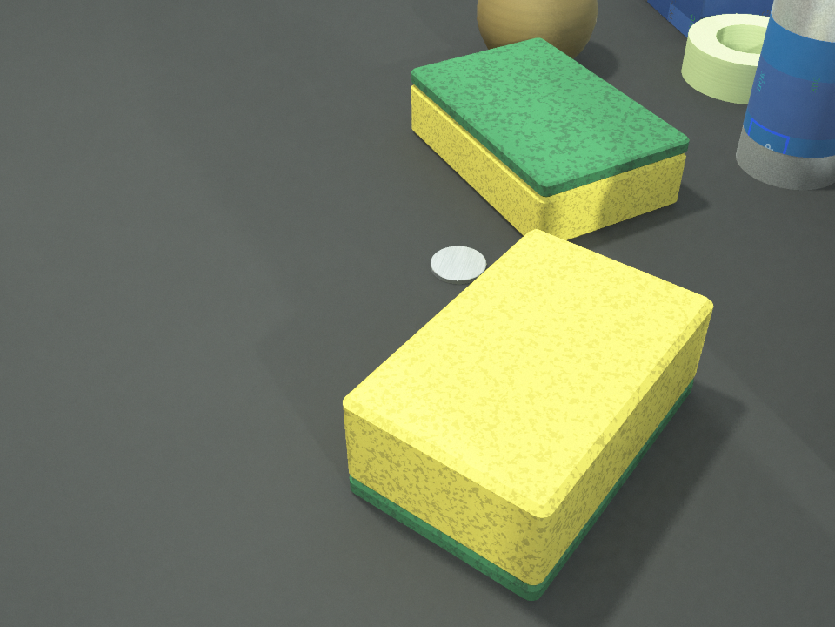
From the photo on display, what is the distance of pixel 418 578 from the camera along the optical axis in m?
0.240

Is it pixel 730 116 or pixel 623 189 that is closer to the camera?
pixel 623 189

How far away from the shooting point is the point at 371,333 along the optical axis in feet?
1.021

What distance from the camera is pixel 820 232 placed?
35.2 centimetres

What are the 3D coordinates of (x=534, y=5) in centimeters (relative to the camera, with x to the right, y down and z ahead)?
(5.2, -13.6, 41.2)

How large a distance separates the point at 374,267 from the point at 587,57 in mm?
197

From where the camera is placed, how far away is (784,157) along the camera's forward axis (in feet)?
1.203

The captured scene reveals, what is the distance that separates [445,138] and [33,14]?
27.4 centimetres

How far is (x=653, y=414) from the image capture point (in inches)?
10.12

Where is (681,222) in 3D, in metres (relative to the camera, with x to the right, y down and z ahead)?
(0.102, -0.035, 0.358)

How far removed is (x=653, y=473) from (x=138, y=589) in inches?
5.66

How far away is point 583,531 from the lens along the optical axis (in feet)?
0.800

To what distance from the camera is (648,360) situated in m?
0.247

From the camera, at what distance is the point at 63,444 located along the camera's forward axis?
0.275 meters

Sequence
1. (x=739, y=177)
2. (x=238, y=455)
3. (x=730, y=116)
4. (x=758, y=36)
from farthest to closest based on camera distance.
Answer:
1. (x=758, y=36)
2. (x=730, y=116)
3. (x=739, y=177)
4. (x=238, y=455)

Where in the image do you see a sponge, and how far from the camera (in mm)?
(547,138), 348 mm

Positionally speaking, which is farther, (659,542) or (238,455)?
(238,455)

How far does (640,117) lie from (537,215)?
6.4 cm
